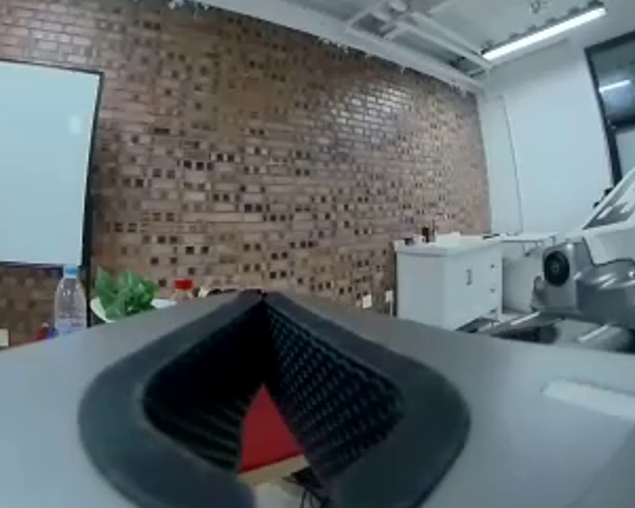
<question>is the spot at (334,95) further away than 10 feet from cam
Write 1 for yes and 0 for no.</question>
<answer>0</answer>
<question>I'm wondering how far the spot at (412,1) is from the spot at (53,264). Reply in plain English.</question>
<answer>~10.8 feet</answer>
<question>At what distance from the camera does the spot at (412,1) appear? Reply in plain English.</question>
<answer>The depth is 7.4 feet.</answer>
